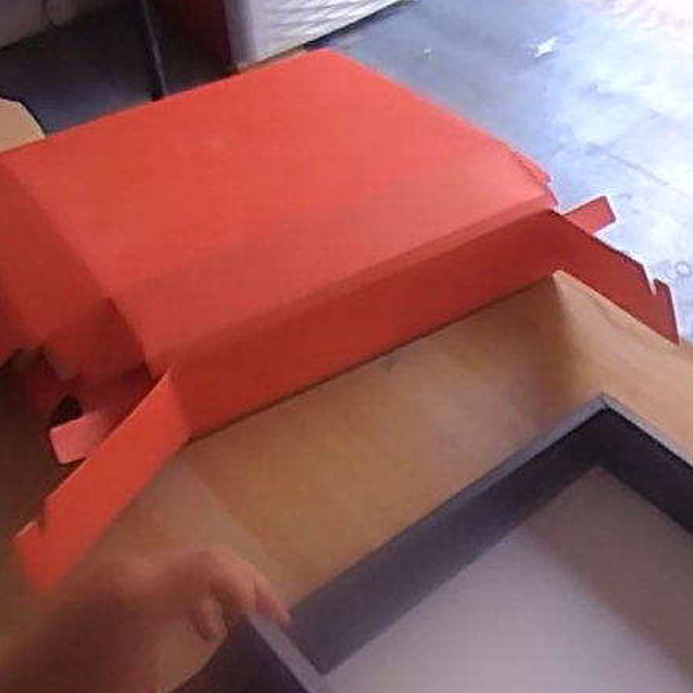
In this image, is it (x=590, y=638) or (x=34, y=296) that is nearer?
(x=590, y=638)

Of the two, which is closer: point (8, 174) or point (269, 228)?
point (269, 228)

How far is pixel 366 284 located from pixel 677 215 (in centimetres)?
176.7

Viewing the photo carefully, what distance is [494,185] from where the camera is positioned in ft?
2.81

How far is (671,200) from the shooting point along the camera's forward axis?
2.40 m

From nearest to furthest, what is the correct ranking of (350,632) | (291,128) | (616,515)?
(350,632), (616,515), (291,128)

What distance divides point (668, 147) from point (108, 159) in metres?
2.03

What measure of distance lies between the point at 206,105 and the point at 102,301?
357mm

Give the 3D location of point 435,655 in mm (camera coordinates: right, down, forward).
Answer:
(59, 205, 659)

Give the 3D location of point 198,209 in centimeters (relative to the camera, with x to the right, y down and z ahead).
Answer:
(-12.5, -11.6, 84.1)

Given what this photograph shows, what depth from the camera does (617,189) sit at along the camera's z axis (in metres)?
2.46

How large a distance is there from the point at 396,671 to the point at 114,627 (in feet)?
0.75

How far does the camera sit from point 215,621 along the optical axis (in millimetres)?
581

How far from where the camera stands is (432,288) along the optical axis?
80.8 centimetres

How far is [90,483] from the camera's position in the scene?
68.1 centimetres

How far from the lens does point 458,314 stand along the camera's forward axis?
0.83m

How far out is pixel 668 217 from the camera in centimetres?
233.8

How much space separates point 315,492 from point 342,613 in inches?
5.88

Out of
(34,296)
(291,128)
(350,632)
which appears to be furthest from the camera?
(291,128)

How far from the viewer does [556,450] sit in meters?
0.66

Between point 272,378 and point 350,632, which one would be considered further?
point 272,378

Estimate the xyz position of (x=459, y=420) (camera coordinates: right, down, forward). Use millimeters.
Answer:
(87, 56, 761)

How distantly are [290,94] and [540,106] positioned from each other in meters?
1.98
